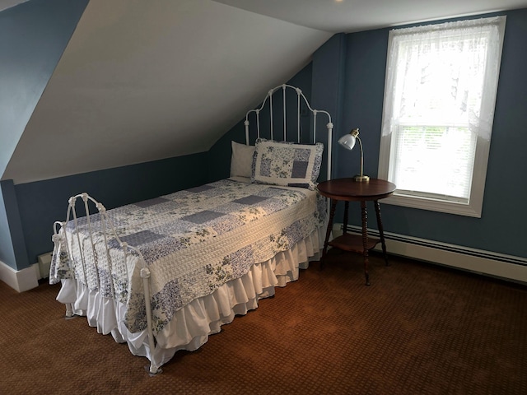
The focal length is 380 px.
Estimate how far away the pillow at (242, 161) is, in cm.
371.3
